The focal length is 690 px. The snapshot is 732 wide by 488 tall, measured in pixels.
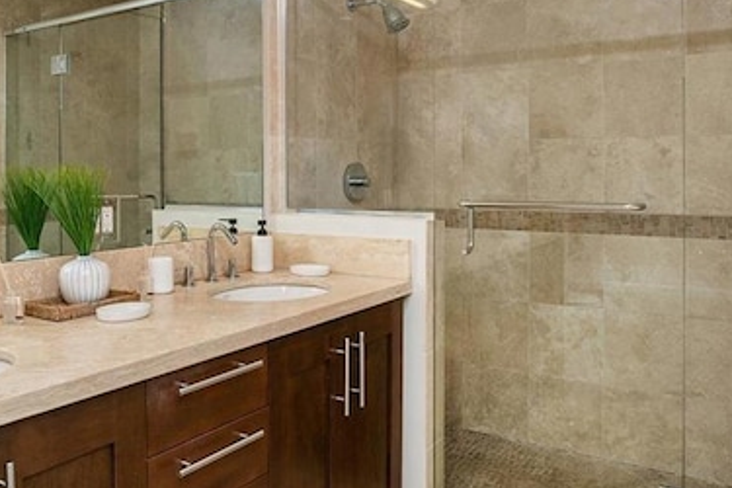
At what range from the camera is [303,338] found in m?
1.83

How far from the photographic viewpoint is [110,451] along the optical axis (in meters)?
1.29

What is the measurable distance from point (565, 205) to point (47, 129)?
6.81ft

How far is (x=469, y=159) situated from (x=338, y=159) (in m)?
0.61

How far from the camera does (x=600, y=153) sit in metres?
2.92

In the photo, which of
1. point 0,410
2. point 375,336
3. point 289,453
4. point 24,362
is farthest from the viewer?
point 375,336

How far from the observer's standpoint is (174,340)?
4.85 ft

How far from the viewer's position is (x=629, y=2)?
2.73 metres

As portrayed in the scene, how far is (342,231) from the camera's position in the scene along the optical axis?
2467mm

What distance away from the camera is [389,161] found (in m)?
3.18

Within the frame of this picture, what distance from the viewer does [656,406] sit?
277 centimetres

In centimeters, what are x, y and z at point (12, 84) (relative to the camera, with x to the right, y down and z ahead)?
(-92, -41, 170)

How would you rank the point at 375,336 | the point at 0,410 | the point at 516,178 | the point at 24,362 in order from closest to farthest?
the point at 0,410, the point at 24,362, the point at 375,336, the point at 516,178

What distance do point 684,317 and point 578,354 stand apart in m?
0.43

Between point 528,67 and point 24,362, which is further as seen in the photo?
point 528,67

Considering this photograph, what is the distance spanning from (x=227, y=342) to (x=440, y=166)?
6.10 feet

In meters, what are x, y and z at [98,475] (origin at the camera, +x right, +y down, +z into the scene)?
(-0.49, 0.42, 1.27)

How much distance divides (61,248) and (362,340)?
903mm

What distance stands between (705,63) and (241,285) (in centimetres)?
194

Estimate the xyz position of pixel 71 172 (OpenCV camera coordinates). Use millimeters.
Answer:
(-826, -199, 1858)

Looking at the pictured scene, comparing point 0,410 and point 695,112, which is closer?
point 0,410

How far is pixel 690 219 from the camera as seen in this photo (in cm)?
276

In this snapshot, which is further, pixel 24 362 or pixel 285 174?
pixel 285 174
